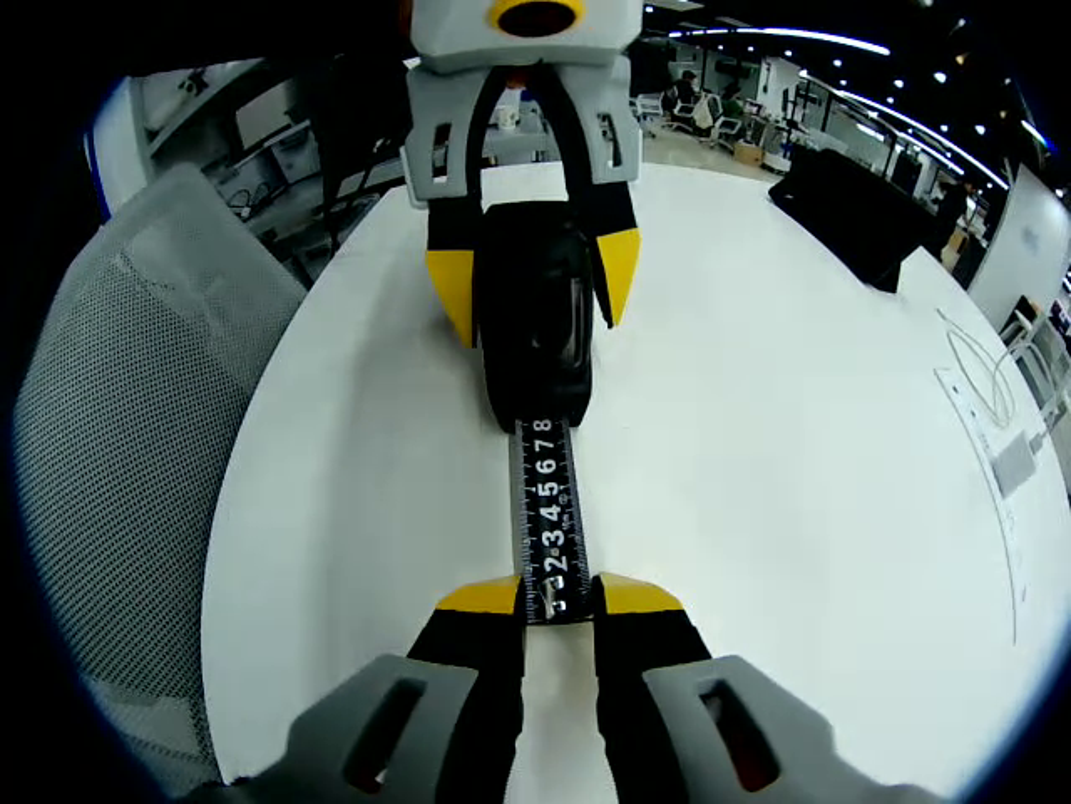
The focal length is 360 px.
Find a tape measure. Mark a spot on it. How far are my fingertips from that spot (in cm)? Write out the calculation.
Where the fingertips would meet: at (560, 573), depth ~ 12.5 cm
Tape measure: at (556, 573), depth ~ 11.6 cm
Forward = object depth - fingertip depth = 11.6 - 12.5 = -0.9 cm
Right of the fingertips ~ -0.2 cm
Down from the fingertips ~ -0.5 cm
Total distance = sqrt(forward**2 + right**2 + down**2) = sqrt((-0.9)**2 + (-0.2)**2 + (-0.5)**2) = 1.0 cm
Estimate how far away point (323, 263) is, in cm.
111.4
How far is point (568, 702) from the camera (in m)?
0.096
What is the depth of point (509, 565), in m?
0.128
